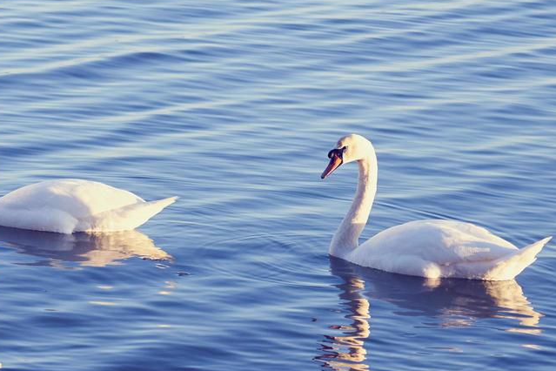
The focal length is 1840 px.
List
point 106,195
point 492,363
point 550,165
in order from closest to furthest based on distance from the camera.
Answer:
point 492,363 → point 106,195 → point 550,165

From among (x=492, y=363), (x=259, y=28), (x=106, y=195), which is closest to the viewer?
(x=492, y=363)

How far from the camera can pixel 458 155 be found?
2461 cm

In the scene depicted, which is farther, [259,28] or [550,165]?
[259,28]

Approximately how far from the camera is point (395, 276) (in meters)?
20.1

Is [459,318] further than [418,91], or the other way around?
[418,91]

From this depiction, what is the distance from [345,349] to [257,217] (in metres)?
4.36

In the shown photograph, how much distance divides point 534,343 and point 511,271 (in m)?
1.51

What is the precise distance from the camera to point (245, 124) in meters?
25.7

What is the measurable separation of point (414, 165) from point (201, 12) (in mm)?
8300

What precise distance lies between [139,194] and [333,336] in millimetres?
5069

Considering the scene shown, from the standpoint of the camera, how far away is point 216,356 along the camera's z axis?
57.5 feet

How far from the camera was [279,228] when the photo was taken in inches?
853

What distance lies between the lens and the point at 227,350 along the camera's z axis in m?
17.7

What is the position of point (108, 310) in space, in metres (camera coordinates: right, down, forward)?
(-1.73, 1.28, 18.71)

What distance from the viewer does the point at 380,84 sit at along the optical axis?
91.4ft

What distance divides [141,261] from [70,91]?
6932mm

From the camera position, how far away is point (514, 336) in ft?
60.3

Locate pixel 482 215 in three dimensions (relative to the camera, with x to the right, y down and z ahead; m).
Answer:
(2.45, 0.36, 22.29)

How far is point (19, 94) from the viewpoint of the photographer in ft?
87.1

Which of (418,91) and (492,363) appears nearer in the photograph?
(492,363)

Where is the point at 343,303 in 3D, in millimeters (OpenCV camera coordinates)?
(681, 1233, 19295)

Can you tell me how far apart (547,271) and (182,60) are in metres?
9.67
